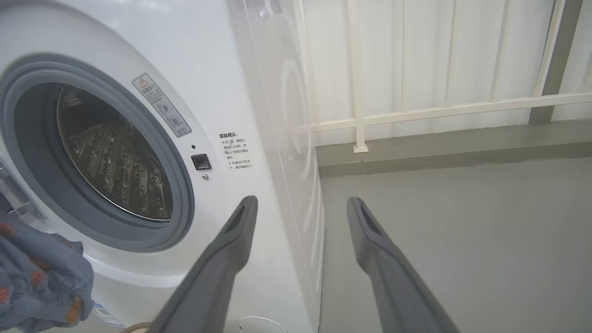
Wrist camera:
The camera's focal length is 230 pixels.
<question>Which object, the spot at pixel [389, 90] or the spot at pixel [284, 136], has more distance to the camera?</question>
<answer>The spot at pixel [389, 90].</answer>
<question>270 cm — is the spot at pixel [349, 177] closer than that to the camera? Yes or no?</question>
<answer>Yes.</answer>
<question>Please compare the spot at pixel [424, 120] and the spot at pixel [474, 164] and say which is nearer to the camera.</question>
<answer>The spot at pixel [474, 164].</answer>
